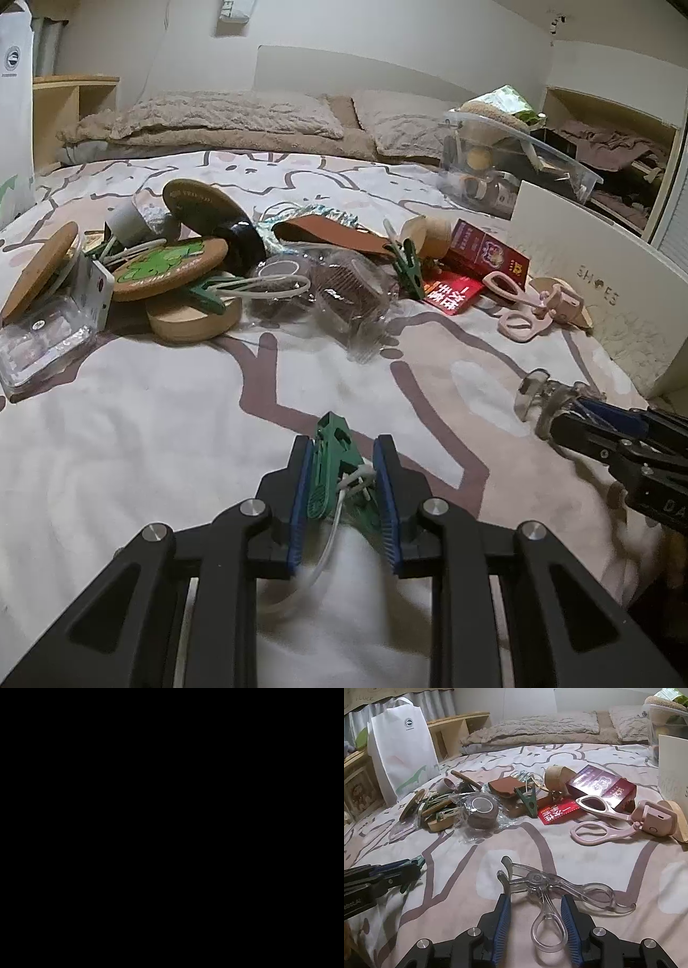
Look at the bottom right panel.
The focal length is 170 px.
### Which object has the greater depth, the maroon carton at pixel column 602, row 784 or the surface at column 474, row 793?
The surface at column 474, row 793.

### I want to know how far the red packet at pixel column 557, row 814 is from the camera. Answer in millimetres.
222 mm.

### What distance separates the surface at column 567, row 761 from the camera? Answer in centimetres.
48.6 cm.

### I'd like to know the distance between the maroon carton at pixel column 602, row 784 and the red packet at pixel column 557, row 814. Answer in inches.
3.0 in.

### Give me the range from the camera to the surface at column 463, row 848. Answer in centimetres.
21.1 cm.

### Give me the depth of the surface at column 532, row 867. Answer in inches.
6.2 in.

